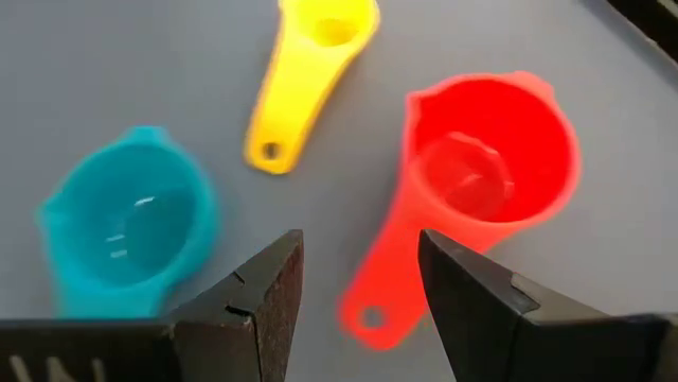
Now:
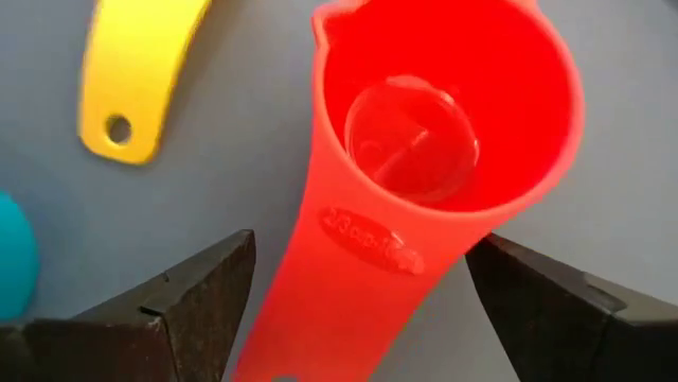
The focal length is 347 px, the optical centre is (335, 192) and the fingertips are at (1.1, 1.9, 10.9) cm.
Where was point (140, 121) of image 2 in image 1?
[285, 147]
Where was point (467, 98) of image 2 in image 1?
[504, 151]
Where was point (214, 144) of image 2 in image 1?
[330, 166]
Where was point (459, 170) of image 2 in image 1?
[496, 199]
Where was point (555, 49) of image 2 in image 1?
[559, 122]
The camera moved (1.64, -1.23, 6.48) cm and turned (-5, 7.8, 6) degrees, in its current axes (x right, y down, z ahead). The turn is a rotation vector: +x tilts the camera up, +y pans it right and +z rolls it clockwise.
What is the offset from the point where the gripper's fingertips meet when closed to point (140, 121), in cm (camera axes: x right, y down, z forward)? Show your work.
Same point in image 1: (285, 147)
Lens distortion: small
Corrected for the turn = (285, 147) rotated by (5, -7.8, -6) degrees = (228, 122)
Disparity in x = 228 - 140 = 88 px
Pixels from centre = 228 - 335 = -107 px
Depth = (focal length · move right - pixels from centre · move ahead) / disparity = (347 · 1.64 - (-107) · 6.48) / 88 = (569.08 - (-693.36)) / 88 = 1262.44 / 88 = 14.3 cm
Right of the camera = (x - centre x) · depth / focal length = (140 - 335) · 14.3 / 347 = -8.0 cm
Down from the camera = (y - centre y) · depth / focal length = (121 - 192) · 14.3 / 347 = -2.9 cm
From the fingertips = (right, down, depth) - fingertips = (-8.0, -2.9, 14.3) - (1.1, 1.9, 10.9) = (-9.1, -4.8, 3.4) cm
Between the fingers? no
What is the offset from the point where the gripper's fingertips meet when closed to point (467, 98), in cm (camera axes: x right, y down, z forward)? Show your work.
Same point in image 1: (504, 151)
Lens distortion: small, but the parallax is too slight for a reliable depth
Depth ≈ 11.5 cm
Right of the camera = (x - centre x) · depth / focal length = (467 - 335) · 11.5 / 347 = 4.4 cm
Down from the camera = (y - centre y) · depth / focal length = (98 - 192) · 11.5 / 347 = -3.1 cm
From the fingertips = (right, down, depth) - fingertips = (4.4, -3.1, 11.5) - (1.1, 1.9, 10.9) = (3.3, -5.0, 0.6) cm
Between the fingers? no
